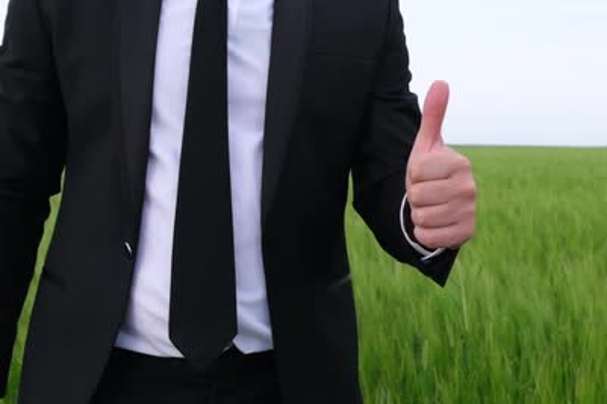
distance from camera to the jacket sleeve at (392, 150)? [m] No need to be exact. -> about 1.5 meters
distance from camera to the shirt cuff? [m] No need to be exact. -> about 1.4 meters
